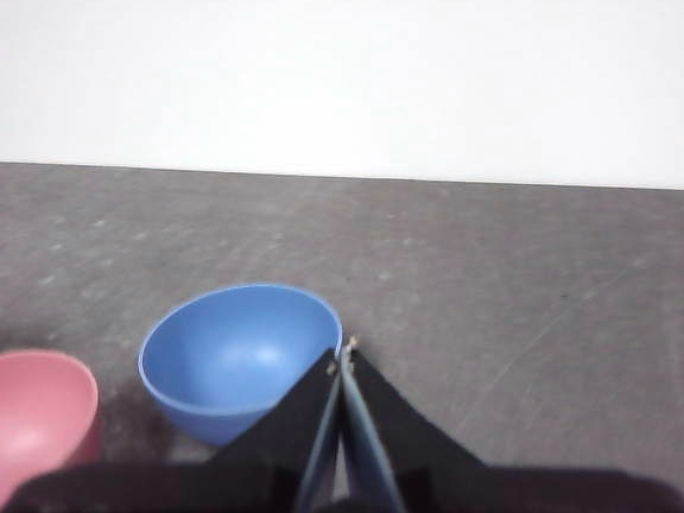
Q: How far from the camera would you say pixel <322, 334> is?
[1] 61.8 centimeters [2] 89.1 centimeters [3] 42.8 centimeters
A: 3
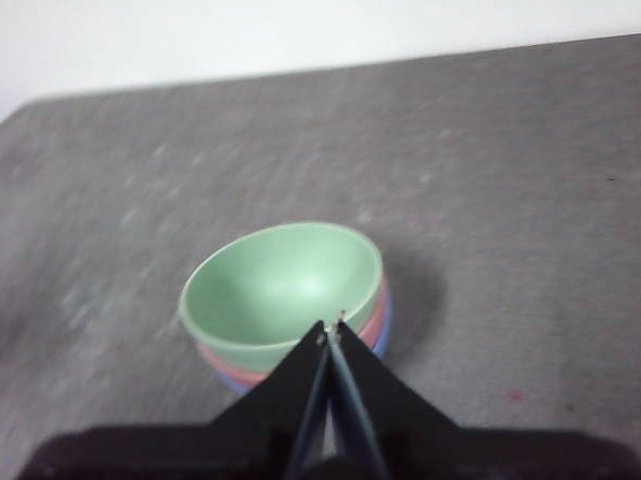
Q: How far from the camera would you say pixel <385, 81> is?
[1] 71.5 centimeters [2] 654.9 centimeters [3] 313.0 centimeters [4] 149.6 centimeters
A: 1
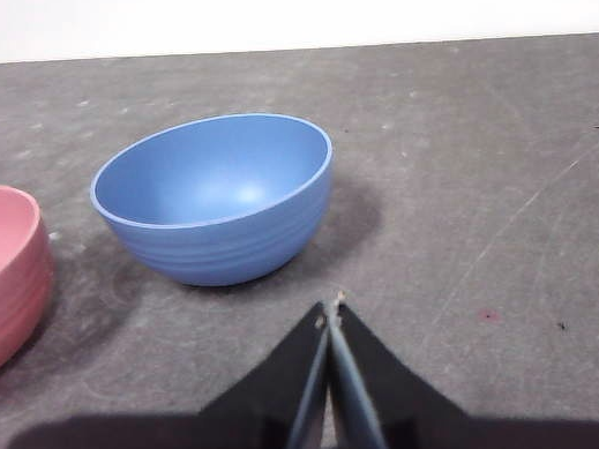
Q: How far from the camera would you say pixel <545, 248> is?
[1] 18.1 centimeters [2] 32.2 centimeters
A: 2
